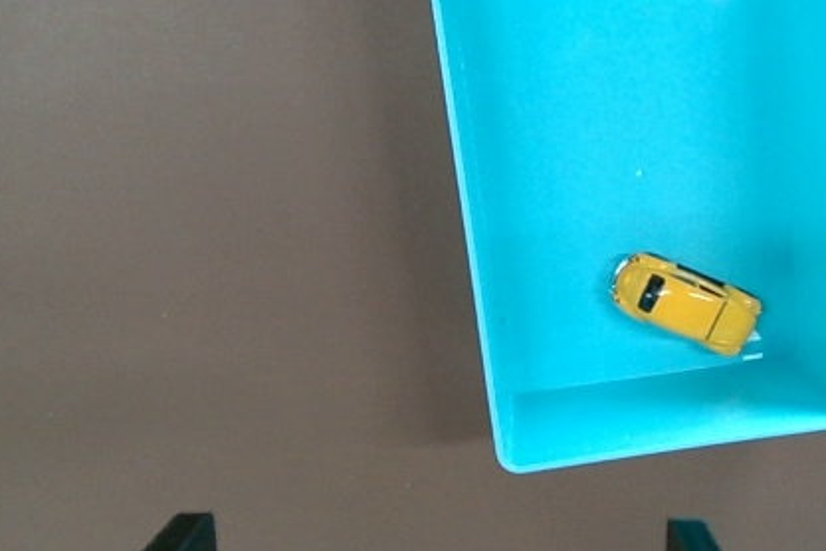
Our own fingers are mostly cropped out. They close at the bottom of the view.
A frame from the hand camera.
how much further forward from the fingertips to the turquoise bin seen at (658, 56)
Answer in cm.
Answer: approx. 37.7 cm
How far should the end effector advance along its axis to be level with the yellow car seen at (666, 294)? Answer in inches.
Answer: approx. 14.1 in
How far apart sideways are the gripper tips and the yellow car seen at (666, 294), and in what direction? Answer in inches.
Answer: right by 5.1 in
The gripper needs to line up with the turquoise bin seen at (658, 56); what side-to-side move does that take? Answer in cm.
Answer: right by 12.4 cm
